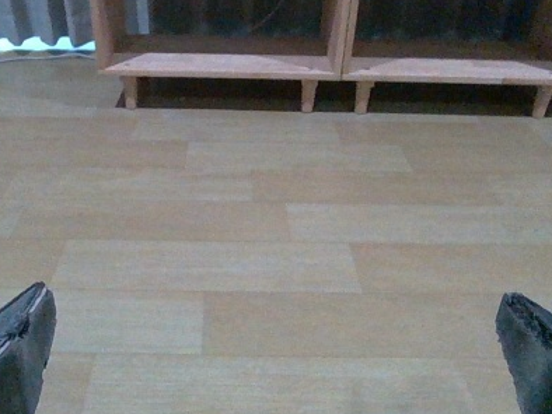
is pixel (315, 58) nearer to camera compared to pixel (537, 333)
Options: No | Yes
No
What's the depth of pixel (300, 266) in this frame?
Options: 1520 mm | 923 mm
923 mm
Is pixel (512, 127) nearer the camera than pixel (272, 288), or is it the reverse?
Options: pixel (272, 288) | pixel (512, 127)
pixel (272, 288)
